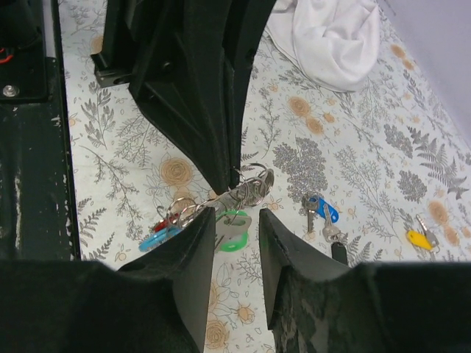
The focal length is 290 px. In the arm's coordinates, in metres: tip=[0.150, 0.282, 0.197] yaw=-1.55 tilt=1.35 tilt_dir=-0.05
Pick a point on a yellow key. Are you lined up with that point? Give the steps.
Yellow key: at (416, 238)
Where the gripper would land, going straight down: (187, 272)
Offset right in the image ≈ 0.332 m
Offset up in the image ≈ 0.064 m
Image right, in the arm's axes = (cos(yaw), sin(yaw)) = (cos(-1.55), sin(-1.55)) = (0.021, -1.000)
Image up, in the arm's axes = (-sin(yaw), cos(yaw)) = (1.000, 0.021)
Move = offset right · image right + offset up · image up = 0.332 · (0.021, -1.000) + 0.064 · (1.000, 0.021) = (0.071, -0.331) m
New position = tip + move = (0.150, 0.282) + (0.071, -0.331) = (0.221, -0.049) m
Length of the move = √(0.071² + (-0.331)²) = 0.339 m
Lined up (within 0.02 m)? 0.339 ≥ 0.02, so no
